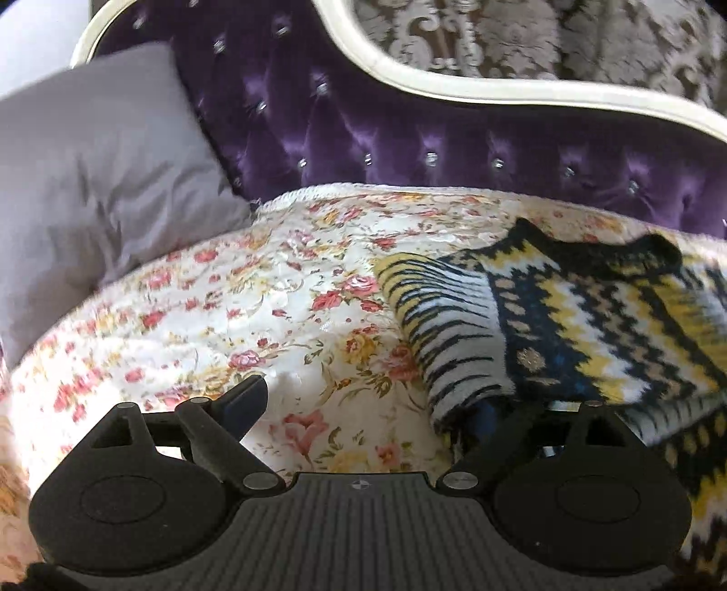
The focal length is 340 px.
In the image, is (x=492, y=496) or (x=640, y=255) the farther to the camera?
(x=640, y=255)

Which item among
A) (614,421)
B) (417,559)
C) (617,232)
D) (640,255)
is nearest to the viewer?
(417,559)

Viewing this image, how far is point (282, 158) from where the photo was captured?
45.8 centimetres

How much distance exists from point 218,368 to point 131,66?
1.360 ft

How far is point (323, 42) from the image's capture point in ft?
1.269

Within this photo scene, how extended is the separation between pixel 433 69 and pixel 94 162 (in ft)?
1.482

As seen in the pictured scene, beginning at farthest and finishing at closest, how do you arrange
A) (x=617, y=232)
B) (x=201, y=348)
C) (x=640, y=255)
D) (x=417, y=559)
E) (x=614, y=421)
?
(x=617, y=232), (x=640, y=255), (x=201, y=348), (x=614, y=421), (x=417, y=559)

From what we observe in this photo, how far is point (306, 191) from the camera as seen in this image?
451 mm

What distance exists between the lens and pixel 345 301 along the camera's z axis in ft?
0.751

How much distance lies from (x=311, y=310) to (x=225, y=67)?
0.425m

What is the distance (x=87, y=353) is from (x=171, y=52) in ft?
1.454

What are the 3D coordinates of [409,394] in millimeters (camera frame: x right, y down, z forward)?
(24, 44, 162)

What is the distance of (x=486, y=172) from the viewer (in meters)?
0.395

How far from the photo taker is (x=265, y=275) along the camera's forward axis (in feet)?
0.842

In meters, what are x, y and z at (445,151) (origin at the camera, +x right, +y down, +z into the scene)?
(0.113, -0.203, 0.406)

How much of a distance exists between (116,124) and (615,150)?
1.929 ft

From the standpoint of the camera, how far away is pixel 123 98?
0.266 metres

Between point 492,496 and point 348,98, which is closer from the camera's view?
point 492,496

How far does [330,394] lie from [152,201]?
0.947ft

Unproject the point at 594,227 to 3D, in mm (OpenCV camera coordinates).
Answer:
(260, -85, 304)

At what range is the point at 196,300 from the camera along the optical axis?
0.248m

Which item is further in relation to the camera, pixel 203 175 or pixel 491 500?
pixel 203 175

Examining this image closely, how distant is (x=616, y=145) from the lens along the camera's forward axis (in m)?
0.296
